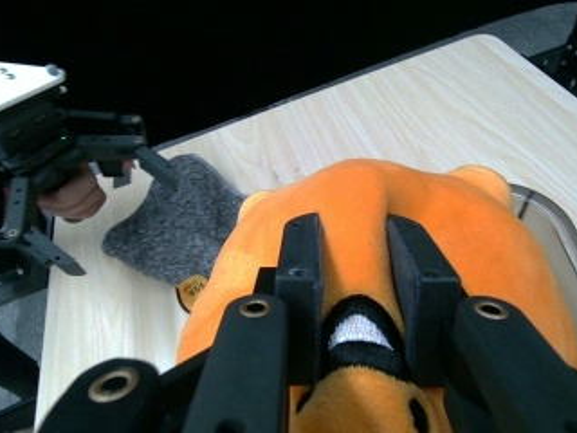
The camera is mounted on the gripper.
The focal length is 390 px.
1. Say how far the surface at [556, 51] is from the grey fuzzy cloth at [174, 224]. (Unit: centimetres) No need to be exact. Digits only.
163
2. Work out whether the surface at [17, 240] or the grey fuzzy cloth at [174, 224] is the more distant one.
grey fuzzy cloth at [174, 224]
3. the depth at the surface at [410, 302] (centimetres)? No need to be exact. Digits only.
8
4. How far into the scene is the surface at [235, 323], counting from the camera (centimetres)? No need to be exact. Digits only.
7
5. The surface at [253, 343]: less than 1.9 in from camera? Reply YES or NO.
NO.
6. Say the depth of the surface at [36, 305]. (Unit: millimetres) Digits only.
1279
